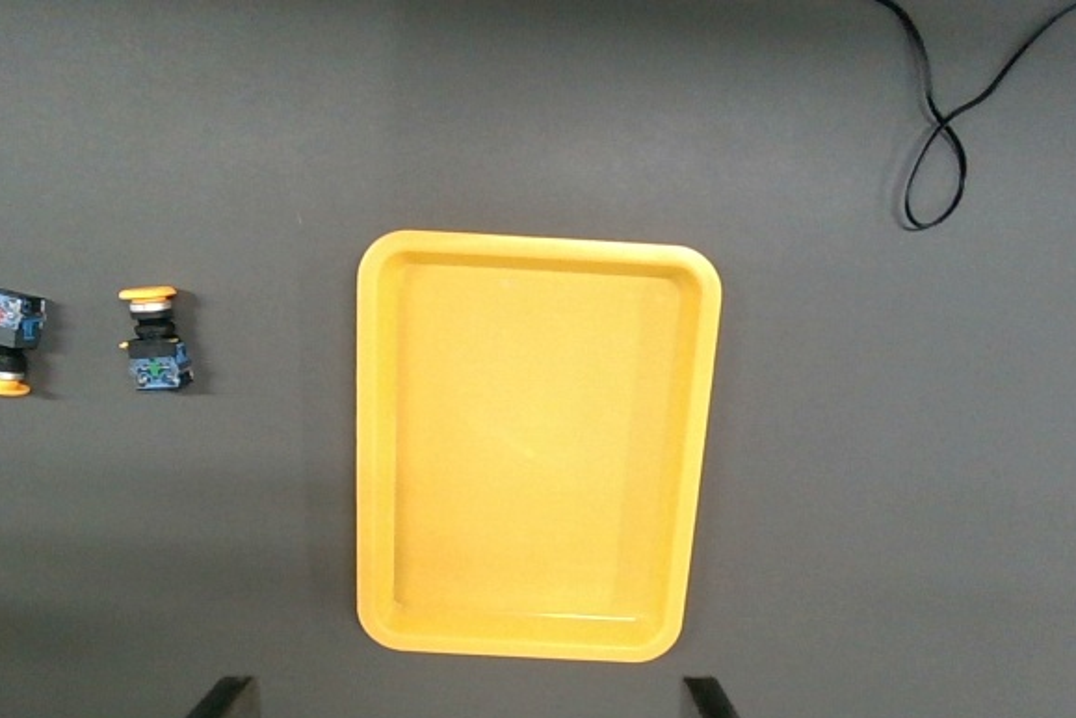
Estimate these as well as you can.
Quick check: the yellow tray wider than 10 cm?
Yes
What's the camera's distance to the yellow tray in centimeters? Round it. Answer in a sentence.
The image puts the yellow tray at a depth of 53 cm.
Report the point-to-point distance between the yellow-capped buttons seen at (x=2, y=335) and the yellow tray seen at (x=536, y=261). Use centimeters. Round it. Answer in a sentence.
The actual distance between the yellow-capped buttons and the yellow tray is close to 41 cm.
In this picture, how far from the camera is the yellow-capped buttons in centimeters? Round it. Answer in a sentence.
The distance between the lens and the yellow-capped buttons is 54 cm.
